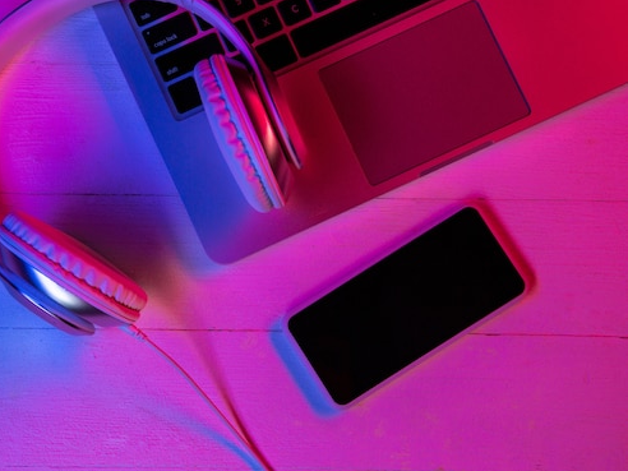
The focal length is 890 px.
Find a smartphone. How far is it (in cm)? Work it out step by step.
Pixel: (406, 306)
Edges: (309, 365), (503, 245)
Size in the image = sqrt((503 - 309)**2 + (365 - 245)**2) = 228 px
Physical size ~ 14.0 cm
Depth = focal length * physical size / size in the image = 890 * 14.0 / 228 = 54.6 cm
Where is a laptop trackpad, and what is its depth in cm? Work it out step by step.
Pixel: (423, 92)
Edges: (343, 125), (504, 59)
Size in the image = sqrt((504 - 343)**2 + (125 - 59)**2) = 174 px
Physical size ~ 10.4 cm
Depth = focal length * physical size / size in the image = 890 * 10.4 / 174 = 53.2 cm
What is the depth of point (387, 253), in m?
0.55
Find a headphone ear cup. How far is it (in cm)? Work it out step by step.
Pixel: (243, 132)
Edges: (211, 56), (276, 207)
Size in the image = sqrt((276 - 211)**2 + (207 - 56)**2) = 164 px
Physical size ~ 8.3 cm
Depth = focal length * physical size / size in the image = 890 * 8.3 / 164 = 45.0 cm
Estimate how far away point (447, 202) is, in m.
0.55
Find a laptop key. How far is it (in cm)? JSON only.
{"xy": [366, 13], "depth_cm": 52.2}
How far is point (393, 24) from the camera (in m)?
0.53
